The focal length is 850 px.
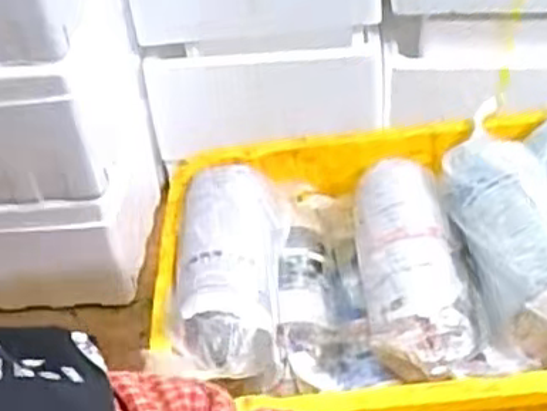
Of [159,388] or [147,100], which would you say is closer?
[159,388]

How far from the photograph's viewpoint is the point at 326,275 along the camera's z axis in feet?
3.43

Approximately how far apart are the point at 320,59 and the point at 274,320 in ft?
3.48

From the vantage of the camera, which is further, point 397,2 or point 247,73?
point 247,73

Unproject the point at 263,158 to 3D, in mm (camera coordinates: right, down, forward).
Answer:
(-13, -62, 1125)

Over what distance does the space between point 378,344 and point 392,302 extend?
0.05 m

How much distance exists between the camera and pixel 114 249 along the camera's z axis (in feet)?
6.26

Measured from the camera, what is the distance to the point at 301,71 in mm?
1952

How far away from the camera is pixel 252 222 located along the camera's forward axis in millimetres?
1000

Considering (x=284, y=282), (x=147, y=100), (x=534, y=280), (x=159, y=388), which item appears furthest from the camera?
(x=147, y=100)

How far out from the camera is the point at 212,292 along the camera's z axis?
886 mm

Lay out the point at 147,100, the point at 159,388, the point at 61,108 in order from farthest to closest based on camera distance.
the point at 147,100 → the point at 61,108 → the point at 159,388

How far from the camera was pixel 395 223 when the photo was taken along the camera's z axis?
3.248 feet

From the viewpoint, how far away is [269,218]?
1011 mm

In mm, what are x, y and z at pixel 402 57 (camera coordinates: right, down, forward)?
(287, -328, 1891)

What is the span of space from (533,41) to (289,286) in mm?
1104

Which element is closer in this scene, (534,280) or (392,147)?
(534,280)

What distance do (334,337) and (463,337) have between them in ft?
0.48

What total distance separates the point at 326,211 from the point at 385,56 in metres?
0.84

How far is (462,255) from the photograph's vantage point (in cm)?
98.5

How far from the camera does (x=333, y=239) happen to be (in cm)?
108.4

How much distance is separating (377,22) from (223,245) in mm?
980

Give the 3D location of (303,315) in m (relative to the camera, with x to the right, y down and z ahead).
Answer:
(0.034, 0.124, 0.969)
